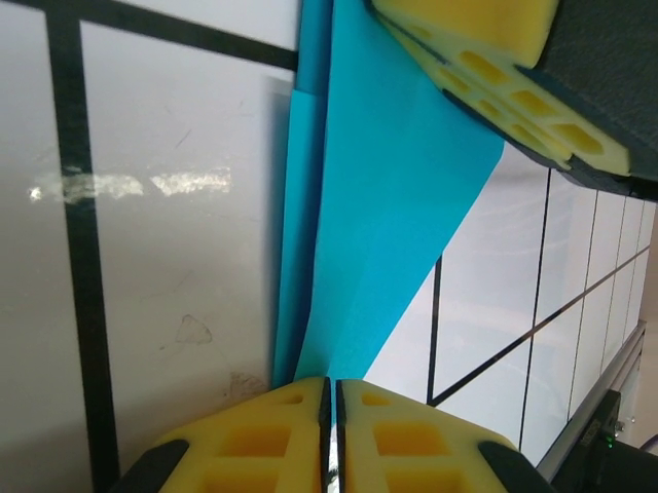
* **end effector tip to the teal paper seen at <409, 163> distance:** 6.2 centimetres
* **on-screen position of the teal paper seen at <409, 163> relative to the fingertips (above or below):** above
